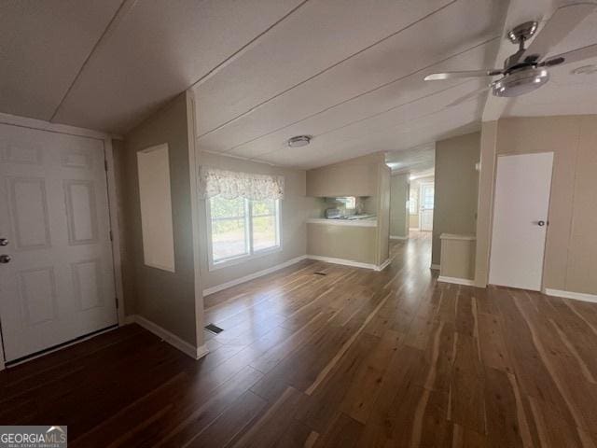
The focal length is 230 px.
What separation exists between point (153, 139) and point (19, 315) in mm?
1827

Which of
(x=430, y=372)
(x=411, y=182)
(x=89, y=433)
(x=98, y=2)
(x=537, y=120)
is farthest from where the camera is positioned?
(x=411, y=182)

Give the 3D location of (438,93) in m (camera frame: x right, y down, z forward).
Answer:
(1.45, -1.35, 2.40)

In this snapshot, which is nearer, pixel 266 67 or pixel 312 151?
pixel 266 67

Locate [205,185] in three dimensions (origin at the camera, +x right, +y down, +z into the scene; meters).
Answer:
(-1.26, -0.52, 3.14)

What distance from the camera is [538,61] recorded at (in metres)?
1.52

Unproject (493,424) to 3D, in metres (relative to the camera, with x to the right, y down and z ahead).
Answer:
(1.14, 1.17, 1.35)

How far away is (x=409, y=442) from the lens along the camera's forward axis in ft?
4.11

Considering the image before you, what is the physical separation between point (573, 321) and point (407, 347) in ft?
6.59

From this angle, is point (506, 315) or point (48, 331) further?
point (506, 315)

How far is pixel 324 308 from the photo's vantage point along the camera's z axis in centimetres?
288

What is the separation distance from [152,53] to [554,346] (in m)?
3.85

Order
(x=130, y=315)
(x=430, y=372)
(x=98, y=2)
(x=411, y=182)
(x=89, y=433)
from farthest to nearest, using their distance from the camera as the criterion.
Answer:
(x=411, y=182) > (x=130, y=315) > (x=430, y=372) > (x=89, y=433) > (x=98, y=2)

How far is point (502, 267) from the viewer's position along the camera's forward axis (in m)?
3.48

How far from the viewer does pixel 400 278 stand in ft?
13.0

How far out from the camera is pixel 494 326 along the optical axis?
95.1 inches

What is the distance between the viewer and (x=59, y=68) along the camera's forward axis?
1422 millimetres

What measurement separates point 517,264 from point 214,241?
14.7ft

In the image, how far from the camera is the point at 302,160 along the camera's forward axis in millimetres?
4273

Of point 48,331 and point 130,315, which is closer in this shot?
point 48,331

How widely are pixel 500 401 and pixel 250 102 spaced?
290cm

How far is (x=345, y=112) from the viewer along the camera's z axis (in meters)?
2.54

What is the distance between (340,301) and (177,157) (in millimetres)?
2519
